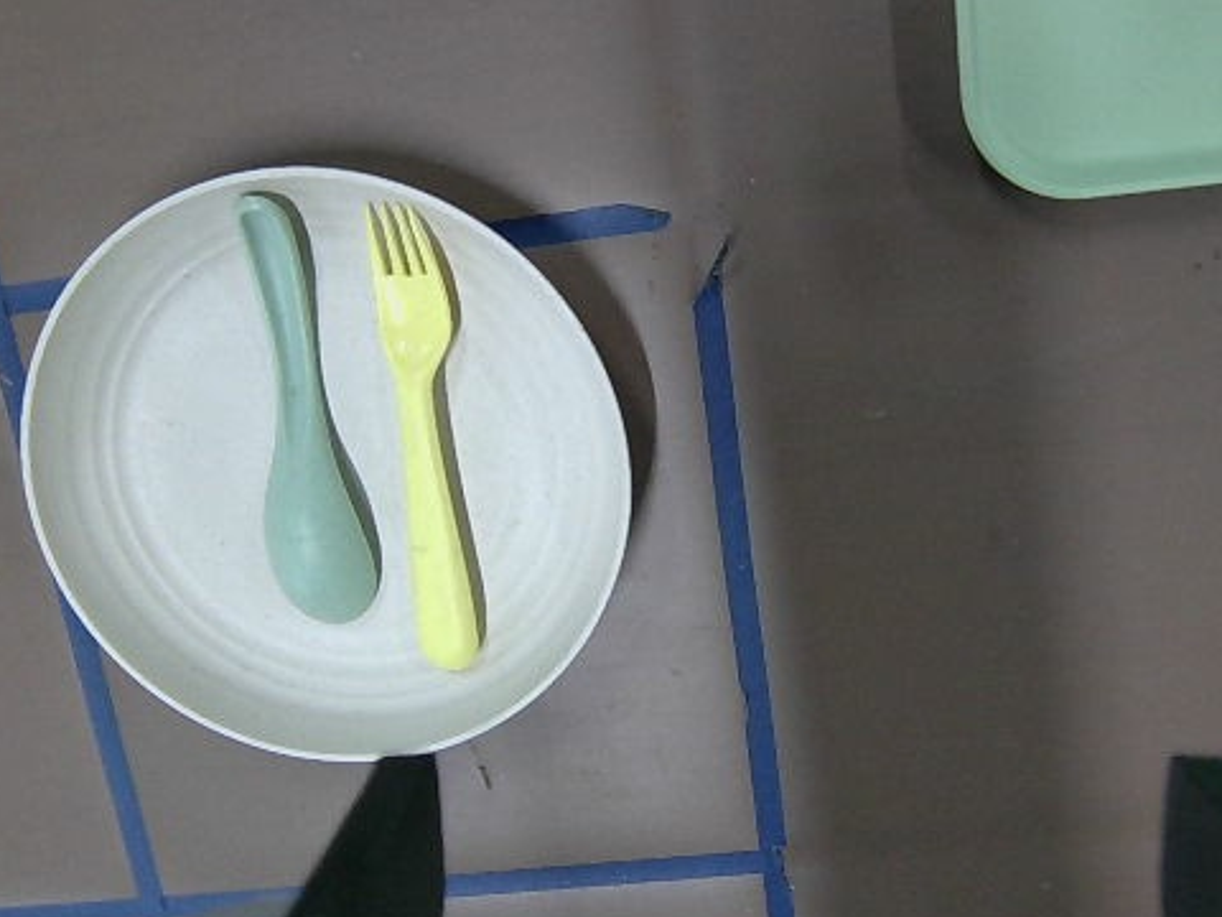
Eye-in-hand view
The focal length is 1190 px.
Question: Planning a pinch grasp on the plate at (148,413): how wide is it?
Answer: 19.7 centimetres.

